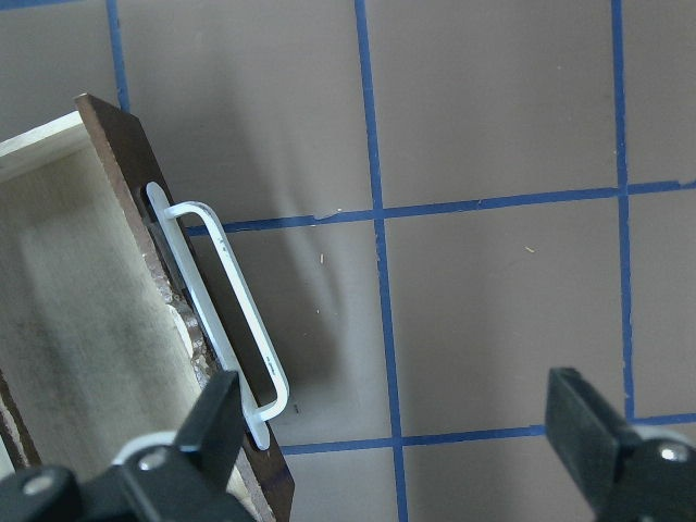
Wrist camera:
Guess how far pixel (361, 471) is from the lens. 0.529 metres
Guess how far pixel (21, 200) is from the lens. 0.424 metres
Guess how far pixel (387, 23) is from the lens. 0.478 metres
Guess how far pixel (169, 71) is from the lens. 0.488 metres
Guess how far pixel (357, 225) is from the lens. 0.500 metres
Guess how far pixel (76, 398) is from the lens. 0.445 metres
